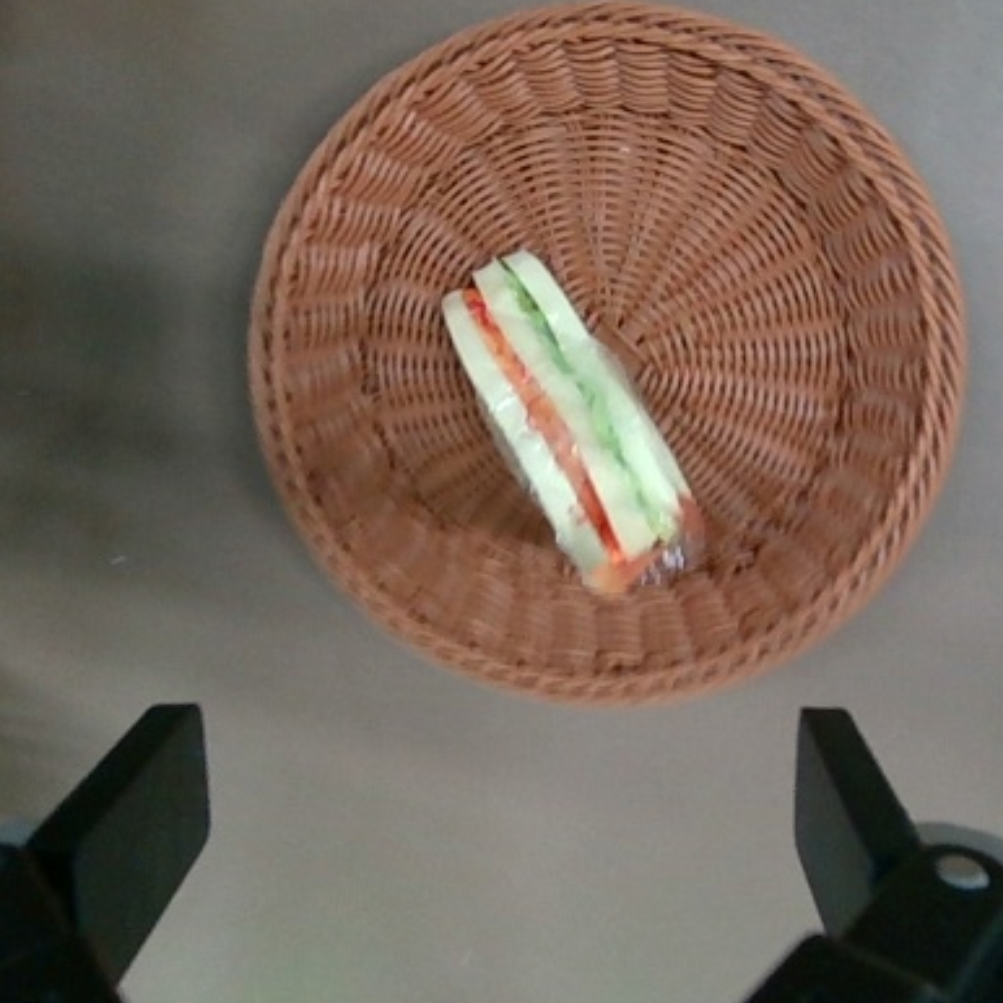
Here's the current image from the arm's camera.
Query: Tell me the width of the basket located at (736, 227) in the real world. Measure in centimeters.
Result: 29.1
